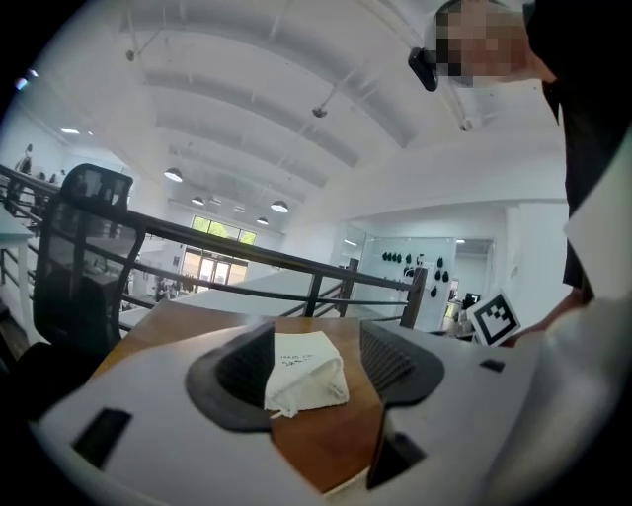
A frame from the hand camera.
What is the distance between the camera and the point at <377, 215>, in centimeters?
276.2 centimeters
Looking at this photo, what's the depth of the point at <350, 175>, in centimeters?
360.4 centimeters
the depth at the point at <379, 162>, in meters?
2.825 meters
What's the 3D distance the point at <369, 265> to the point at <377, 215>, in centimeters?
231.5 centimeters
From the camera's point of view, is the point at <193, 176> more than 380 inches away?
no
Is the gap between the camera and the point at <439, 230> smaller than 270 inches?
yes
